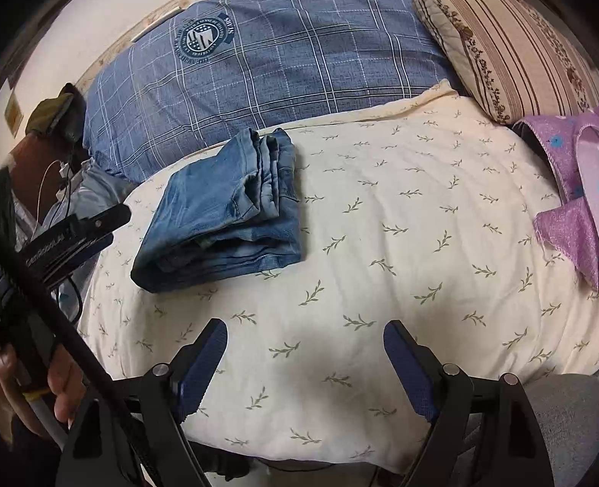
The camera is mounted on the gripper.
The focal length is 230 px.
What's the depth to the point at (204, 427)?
15.4 cm
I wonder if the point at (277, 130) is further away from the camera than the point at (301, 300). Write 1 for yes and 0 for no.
1
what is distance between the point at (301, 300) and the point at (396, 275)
8.7 cm
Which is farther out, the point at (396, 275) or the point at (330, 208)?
the point at (330, 208)
